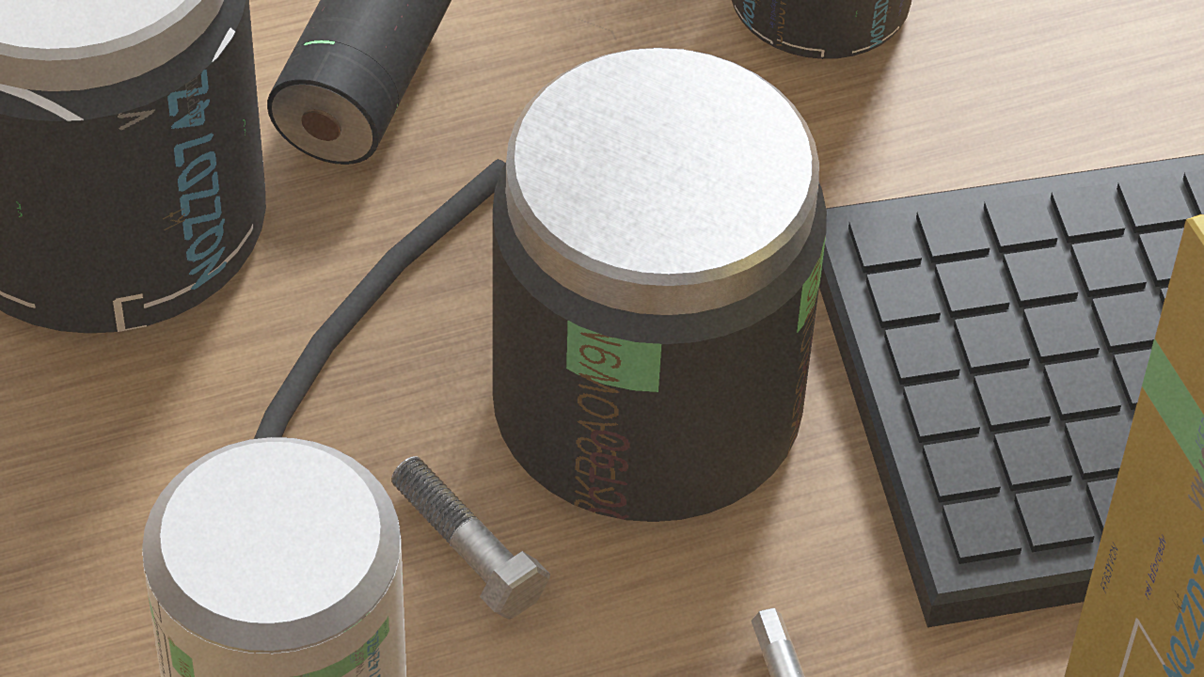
Estimate depth: the spot at column 293, row 8. Report lengths in cm. Just the number. -> 93.1
Is the jar located at column 655, row 283 at a shallower depth than the battery located at column 351, row 74? -> Yes
When you look at this photo, can you tell me which of the two, the spot at column 343, row 515 or the spot at column 77, row 86, is positioned farther away from the camera that took it? -> spot at column 77, row 86
